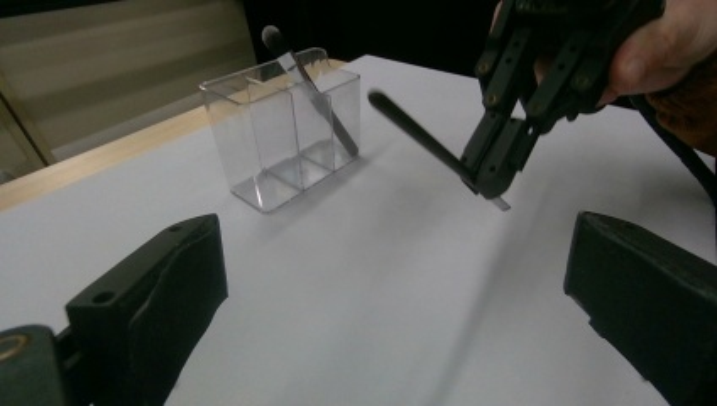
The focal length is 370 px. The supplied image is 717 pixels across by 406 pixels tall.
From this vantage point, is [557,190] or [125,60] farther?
[125,60]

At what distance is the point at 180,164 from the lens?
1.227ft

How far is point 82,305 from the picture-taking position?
55mm

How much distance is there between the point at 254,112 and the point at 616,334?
239mm

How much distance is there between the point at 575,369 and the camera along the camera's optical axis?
0.672ft

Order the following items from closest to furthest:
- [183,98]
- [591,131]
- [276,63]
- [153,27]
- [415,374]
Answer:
[415,374] → [276,63] → [591,131] → [153,27] → [183,98]

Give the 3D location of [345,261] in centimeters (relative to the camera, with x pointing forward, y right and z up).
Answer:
(27.1, -0.8, -4.3)

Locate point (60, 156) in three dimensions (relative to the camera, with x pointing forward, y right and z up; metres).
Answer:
(1.235, -1.012, 0.157)

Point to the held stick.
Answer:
(418, 134)

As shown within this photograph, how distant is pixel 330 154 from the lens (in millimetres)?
343

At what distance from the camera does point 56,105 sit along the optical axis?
117.4 cm

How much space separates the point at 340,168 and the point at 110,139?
1.328 meters

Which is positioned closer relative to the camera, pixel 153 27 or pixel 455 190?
pixel 455 190

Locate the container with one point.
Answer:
(288, 127)

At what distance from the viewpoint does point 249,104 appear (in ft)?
0.827

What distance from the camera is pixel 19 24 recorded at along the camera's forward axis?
1.039 metres

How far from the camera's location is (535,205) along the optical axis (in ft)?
1.047

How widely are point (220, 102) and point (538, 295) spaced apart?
260 mm

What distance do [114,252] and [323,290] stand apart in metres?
0.167
